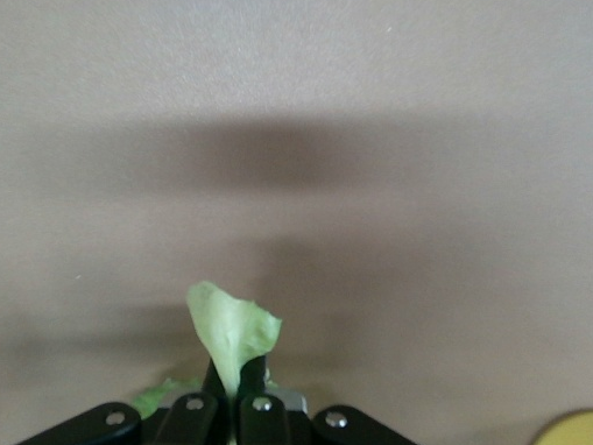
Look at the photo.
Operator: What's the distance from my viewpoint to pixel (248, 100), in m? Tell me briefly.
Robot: In camera coordinates, pixel (248, 100) has a depth of 0.177 m.
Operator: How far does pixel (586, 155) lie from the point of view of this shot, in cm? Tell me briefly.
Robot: Pixel (586, 155) appears at a camera distance of 19.0 cm.
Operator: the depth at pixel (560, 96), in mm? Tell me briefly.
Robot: Looking through the camera, pixel (560, 96) is about 183 mm away.
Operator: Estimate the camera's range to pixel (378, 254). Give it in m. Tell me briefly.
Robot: The range from the camera to pixel (378, 254) is 0.196 m.
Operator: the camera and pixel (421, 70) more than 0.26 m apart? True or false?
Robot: false
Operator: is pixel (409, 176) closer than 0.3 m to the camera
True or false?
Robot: true
